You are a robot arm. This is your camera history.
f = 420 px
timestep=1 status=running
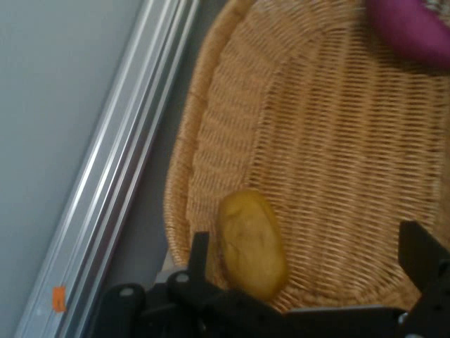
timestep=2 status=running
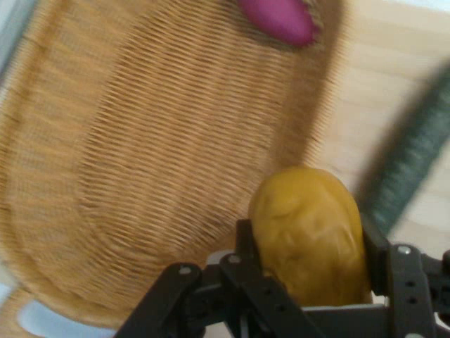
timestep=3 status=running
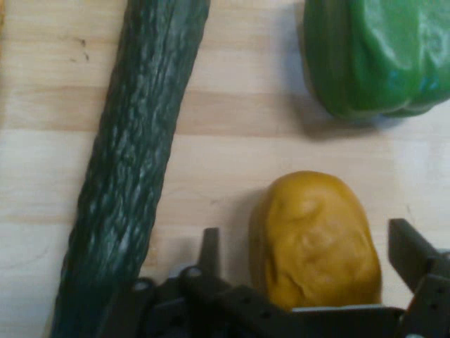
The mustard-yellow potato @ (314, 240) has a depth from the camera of 16 centimeters.
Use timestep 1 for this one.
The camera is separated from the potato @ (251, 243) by 34 centimeters.
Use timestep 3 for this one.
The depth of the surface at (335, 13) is 19 centimeters.
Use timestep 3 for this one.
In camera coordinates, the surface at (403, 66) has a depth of 18 centimeters.
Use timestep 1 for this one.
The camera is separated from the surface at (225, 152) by 42 centimeters.
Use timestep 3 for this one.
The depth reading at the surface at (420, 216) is 22 centimeters.
